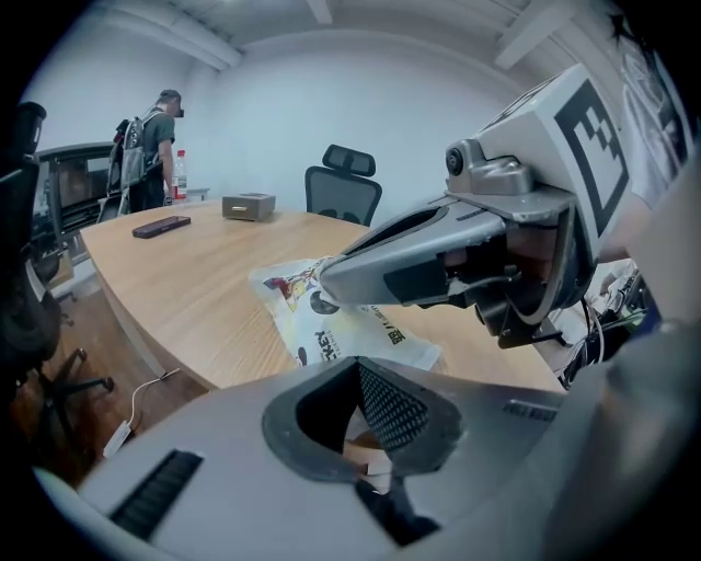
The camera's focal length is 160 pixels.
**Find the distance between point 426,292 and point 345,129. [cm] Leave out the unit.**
174.7

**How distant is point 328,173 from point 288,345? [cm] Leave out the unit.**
111.9

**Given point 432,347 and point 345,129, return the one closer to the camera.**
point 432,347

